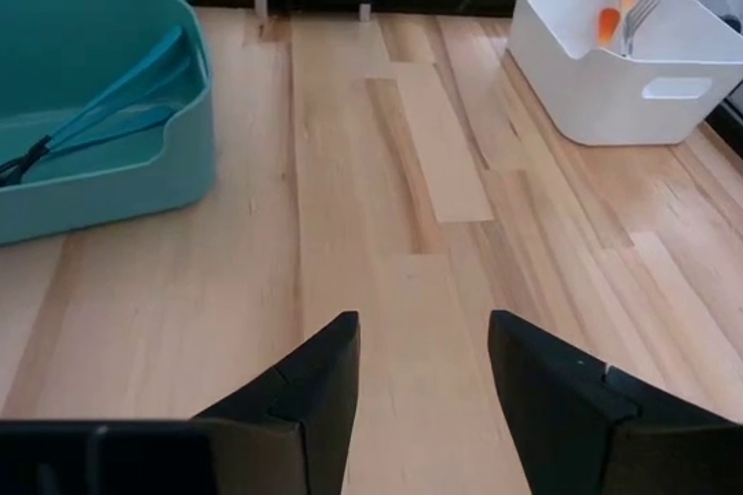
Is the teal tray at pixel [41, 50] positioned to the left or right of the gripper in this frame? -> Left
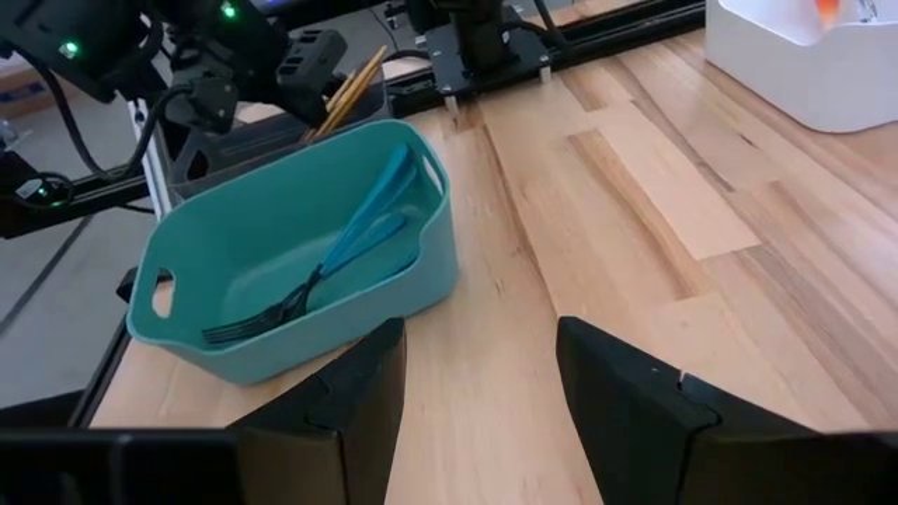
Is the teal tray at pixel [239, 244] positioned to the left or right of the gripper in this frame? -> Left
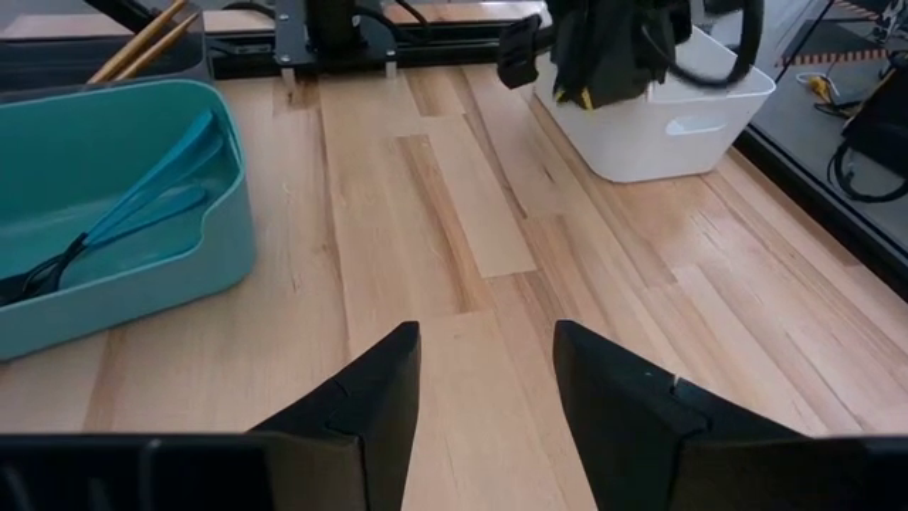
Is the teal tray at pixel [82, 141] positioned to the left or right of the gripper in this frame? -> Left
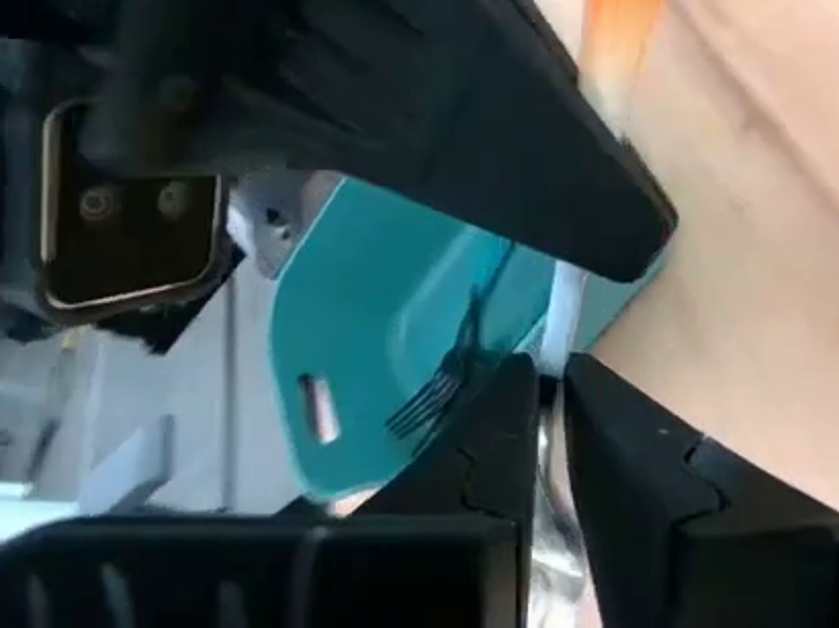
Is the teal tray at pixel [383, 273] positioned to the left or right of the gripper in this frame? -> Left
